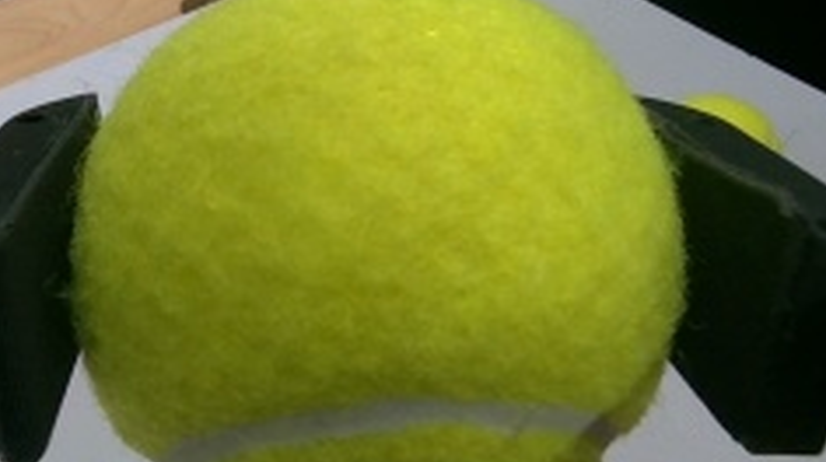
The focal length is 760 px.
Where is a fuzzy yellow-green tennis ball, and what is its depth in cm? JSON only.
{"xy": [376, 253], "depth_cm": 5.2}
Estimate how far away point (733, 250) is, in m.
0.081
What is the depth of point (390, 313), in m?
0.052
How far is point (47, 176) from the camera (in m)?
0.082
